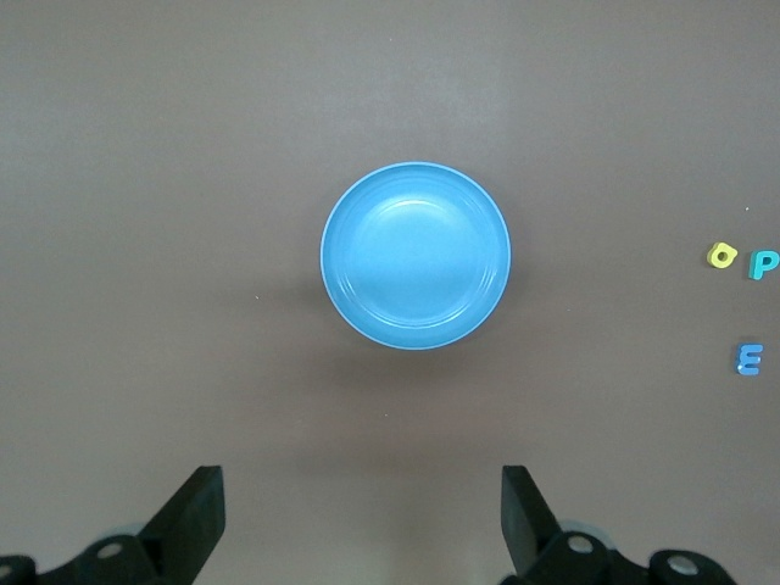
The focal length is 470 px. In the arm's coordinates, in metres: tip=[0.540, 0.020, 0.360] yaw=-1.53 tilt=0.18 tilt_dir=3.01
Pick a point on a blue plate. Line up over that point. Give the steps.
Blue plate: at (417, 256)
Spot straight below the gripper: (393, 269)
Error right in the picture ≈ 0.026 m
Error up in the picture ≈ 0.013 m
Picture right, in the arm's axes = (cos(yaw), sin(yaw)) = (cos(-1.53), sin(-1.53)) = (0.041, -0.999)
Picture up, in the arm's axes = (-sin(yaw), cos(yaw)) = (0.999, 0.041)
Move = error right * picture right + error up * picture up = 0.026 * (0.041, -0.999) + 0.013 * (0.999, 0.041) = (0.014, -0.025) m
Goal = tip + move = (0.540, 0.020) + (0.014, -0.025) = (0.554, -0.005) m
Distance to move = sqrt(0.014^2 + (-0.025)^2) = 0.029 m
Lined up before the move (within 0.02 m)? 0.029 >= 0.02, so no
